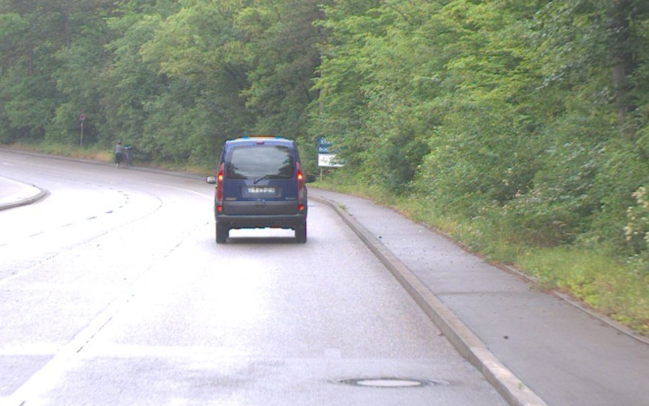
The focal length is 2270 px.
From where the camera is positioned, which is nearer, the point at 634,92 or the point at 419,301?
the point at 419,301

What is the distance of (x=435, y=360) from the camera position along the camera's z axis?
18476 mm

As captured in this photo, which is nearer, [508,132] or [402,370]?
[402,370]

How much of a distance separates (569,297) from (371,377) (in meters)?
7.64

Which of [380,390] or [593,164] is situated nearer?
[380,390]

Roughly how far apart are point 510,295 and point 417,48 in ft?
147

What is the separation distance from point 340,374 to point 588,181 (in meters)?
16.7

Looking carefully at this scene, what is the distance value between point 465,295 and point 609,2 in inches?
295

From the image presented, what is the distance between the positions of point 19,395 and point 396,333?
6.45m

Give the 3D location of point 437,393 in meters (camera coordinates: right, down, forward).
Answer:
(0.76, 1.27, 15.29)

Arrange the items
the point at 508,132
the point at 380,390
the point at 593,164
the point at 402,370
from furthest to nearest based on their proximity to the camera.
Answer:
1. the point at 508,132
2. the point at 593,164
3. the point at 402,370
4. the point at 380,390

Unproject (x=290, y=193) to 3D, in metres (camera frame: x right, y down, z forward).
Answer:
(-0.58, -0.16, 38.80)

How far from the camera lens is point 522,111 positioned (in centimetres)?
4613

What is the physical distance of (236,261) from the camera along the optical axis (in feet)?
108

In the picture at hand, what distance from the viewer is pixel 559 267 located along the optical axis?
88.8 feet

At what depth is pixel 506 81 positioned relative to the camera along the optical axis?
48.5 metres

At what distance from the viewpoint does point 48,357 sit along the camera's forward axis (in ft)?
58.7

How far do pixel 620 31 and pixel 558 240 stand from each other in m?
3.82

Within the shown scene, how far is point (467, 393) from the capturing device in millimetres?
15518

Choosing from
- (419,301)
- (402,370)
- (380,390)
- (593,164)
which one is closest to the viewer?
(380,390)

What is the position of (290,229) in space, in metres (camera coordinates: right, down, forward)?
(-0.58, 0.46, 39.17)

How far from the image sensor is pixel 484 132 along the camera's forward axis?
170 feet

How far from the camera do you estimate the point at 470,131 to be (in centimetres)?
5135
